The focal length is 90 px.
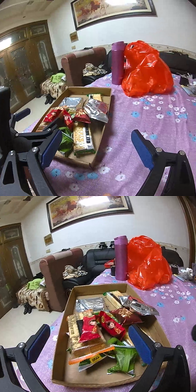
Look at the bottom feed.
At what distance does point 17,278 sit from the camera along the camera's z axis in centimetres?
207.2

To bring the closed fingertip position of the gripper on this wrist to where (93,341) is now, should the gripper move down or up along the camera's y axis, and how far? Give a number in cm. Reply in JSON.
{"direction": "down", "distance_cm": 3.2}

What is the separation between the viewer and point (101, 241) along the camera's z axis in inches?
64.61

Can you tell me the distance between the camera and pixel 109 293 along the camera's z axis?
0.311m

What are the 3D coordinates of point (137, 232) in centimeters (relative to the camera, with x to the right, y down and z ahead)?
(75.9, -113.6, 133.2)

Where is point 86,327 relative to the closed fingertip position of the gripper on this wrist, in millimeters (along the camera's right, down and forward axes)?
(-5, 13, 11)

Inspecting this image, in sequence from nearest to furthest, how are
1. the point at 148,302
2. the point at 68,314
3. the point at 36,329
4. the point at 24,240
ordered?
the point at 68,314
the point at 148,302
the point at 36,329
the point at 24,240

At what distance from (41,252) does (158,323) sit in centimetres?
293.8

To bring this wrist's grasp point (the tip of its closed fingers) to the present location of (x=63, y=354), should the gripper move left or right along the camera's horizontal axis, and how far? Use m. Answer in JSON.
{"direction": "left", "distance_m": 0.054}

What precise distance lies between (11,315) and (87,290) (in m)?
2.480

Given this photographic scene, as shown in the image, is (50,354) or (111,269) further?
(111,269)

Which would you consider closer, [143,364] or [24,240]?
[143,364]

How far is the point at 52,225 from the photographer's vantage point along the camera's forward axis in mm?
1639

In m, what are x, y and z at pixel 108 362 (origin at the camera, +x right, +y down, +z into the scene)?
(0.023, 0.126, 0.136)

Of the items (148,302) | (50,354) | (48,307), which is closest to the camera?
(50,354)

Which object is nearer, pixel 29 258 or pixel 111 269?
pixel 111 269

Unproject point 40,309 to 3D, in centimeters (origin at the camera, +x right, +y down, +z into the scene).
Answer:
(-117.5, 31.8, 162.4)

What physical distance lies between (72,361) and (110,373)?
0.240 feet

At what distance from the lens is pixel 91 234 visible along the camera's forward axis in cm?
161.0

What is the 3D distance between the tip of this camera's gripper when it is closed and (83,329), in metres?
0.020

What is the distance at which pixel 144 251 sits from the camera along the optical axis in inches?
14.23

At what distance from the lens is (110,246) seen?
5.126 ft

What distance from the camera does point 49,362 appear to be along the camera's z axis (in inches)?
5.24

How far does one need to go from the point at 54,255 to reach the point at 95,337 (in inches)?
52.97

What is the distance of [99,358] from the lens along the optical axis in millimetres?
129

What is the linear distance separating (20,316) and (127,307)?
7.290ft

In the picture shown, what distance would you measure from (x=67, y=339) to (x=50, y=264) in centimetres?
117.6
